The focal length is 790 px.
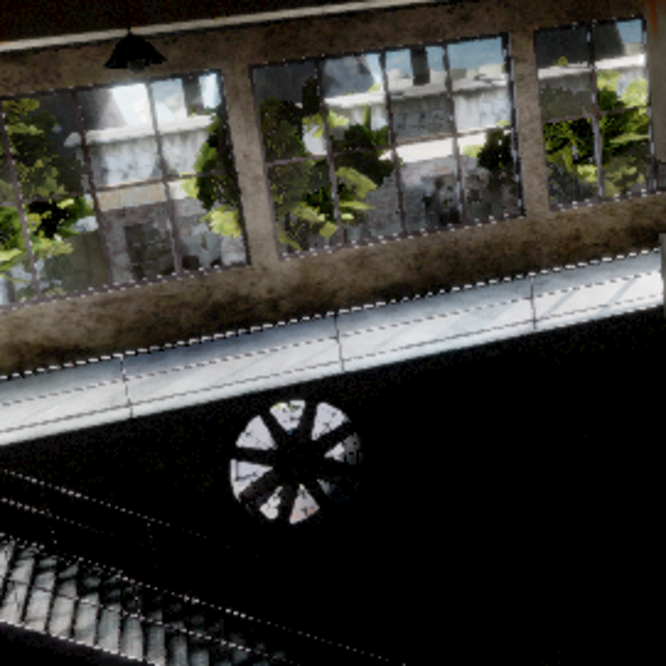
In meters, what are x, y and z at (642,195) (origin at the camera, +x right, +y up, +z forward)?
(4.72, 2.15, 11.88)

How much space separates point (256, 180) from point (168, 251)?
4180 cm

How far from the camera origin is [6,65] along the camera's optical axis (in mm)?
9355

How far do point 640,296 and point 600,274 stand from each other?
146cm

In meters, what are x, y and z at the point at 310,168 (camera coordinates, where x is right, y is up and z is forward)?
(-0.74, 5.54, 25.59)

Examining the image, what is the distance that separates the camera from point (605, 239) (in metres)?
11.8

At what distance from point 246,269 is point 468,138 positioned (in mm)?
28412

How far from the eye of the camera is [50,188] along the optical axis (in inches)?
1047

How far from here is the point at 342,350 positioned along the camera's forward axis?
9.45m

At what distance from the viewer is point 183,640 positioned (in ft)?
23.8

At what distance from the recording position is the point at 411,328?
9959 millimetres

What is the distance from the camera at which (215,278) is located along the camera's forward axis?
1057 centimetres

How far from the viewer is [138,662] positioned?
6645 mm

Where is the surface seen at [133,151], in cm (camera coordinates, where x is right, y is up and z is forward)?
(-1323, 1227, 5124)

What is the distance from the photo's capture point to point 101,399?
8918 mm
